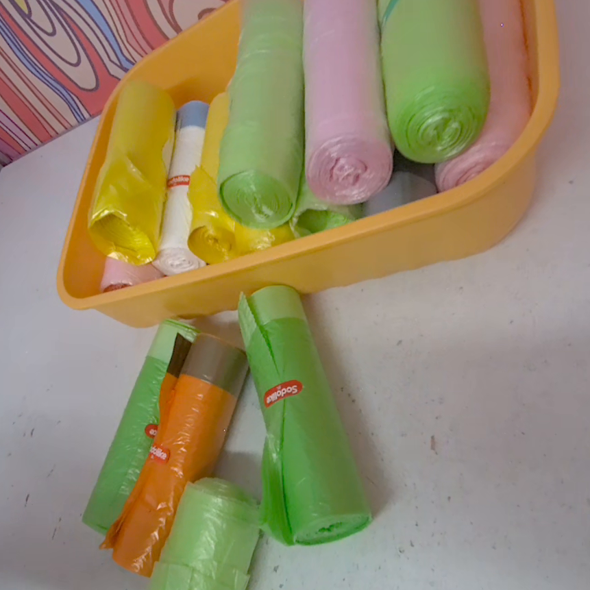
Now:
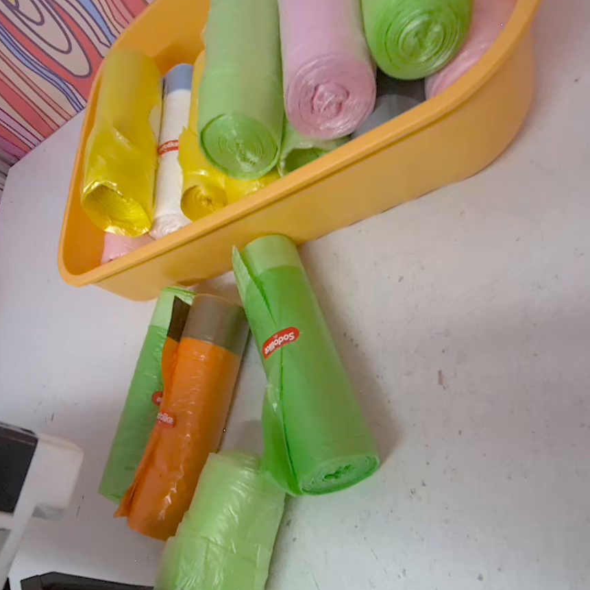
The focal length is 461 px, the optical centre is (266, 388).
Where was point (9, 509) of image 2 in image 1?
moved
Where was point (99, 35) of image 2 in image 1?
[111, 55]
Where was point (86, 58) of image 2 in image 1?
[94, 73]
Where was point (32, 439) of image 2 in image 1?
moved
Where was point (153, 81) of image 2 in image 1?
[167, 114]
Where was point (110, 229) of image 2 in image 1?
[113, 255]
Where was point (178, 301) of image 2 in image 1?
[180, 338]
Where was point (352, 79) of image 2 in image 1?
[371, 156]
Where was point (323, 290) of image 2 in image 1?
[323, 341]
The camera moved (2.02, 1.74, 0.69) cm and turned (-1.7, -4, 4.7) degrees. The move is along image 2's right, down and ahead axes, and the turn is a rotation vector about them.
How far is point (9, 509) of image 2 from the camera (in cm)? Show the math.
In image 1: it moved, so can't triangulate
Estimated depth ≈ 18.6 cm
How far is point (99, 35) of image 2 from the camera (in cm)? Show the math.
In image 1: (111, 55)
Lens distortion: small, but non-square pixels can throw off triangulation
Estimated depth ≈ 57.8 cm
